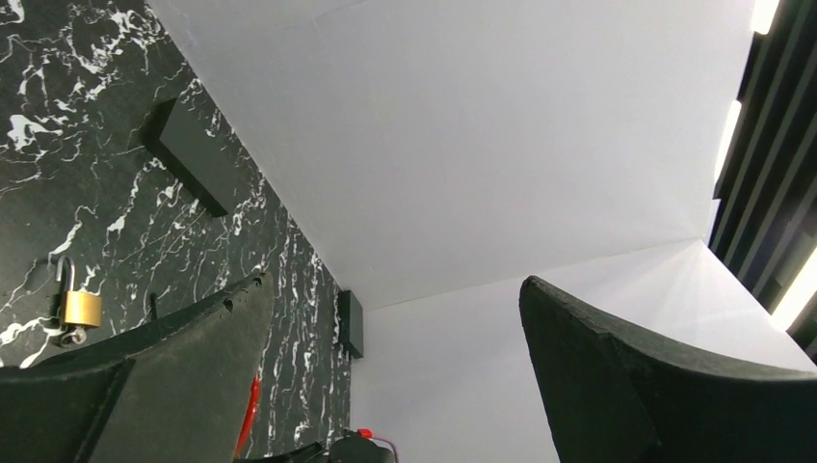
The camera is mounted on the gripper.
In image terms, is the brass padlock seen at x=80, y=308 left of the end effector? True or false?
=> True.
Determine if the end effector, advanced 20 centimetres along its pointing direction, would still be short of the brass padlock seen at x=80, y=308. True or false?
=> False.
